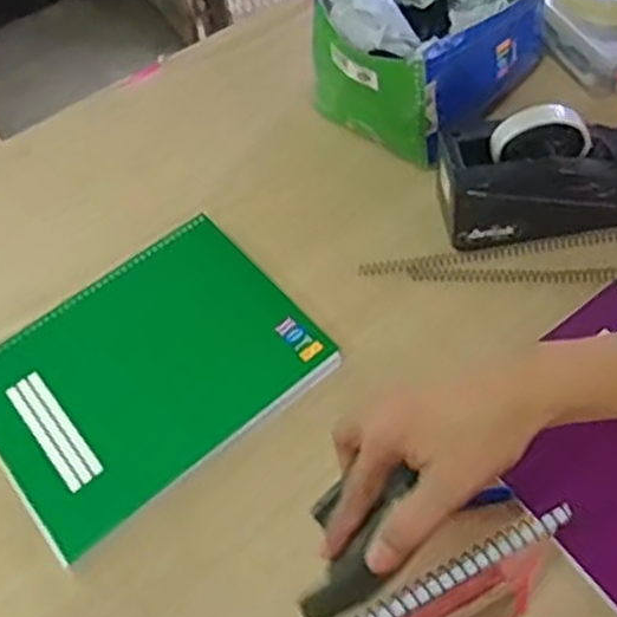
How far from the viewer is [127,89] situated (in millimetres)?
937

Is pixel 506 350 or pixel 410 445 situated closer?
pixel 410 445

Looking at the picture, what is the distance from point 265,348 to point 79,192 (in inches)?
9.50

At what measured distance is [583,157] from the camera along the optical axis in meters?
0.723

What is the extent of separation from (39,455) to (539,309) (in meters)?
0.427

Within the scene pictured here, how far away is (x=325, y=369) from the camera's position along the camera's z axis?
0.722m

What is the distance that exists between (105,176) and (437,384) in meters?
0.395

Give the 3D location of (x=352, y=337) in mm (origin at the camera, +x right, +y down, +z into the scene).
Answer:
(39, 23, 743)

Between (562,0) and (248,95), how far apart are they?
0.359 meters

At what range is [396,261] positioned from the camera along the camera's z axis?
2.549ft

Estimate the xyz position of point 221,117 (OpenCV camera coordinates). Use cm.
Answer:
(-9.2, -20.3, 88.8)

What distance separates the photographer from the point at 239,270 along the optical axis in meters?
0.843

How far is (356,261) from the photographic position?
79.4cm

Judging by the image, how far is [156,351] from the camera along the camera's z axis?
81.1 cm

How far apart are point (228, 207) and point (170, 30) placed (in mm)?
2158

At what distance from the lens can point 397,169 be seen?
841 millimetres

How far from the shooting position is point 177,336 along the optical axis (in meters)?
0.822

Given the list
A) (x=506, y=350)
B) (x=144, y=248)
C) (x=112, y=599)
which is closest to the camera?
(x=112, y=599)

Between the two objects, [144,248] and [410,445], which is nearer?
[410,445]

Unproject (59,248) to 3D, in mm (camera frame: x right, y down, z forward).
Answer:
(-234, -60, 825)

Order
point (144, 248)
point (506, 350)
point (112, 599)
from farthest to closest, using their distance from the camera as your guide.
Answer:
point (144, 248)
point (506, 350)
point (112, 599)

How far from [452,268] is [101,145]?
389 mm
